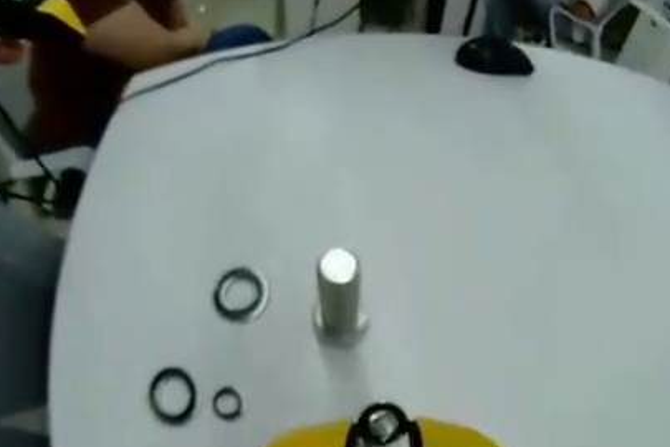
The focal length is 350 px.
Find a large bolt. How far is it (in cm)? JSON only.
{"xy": [338, 298], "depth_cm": 15.5}
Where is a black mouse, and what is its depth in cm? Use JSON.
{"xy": [493, 55], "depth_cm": 35.2}
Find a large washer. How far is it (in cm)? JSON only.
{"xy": [240, 295], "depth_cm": 20.7}
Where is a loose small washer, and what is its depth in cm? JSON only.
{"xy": [227, 403], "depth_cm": 17.4}
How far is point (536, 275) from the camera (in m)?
0.229
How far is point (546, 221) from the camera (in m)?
0.256
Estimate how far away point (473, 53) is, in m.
0.351
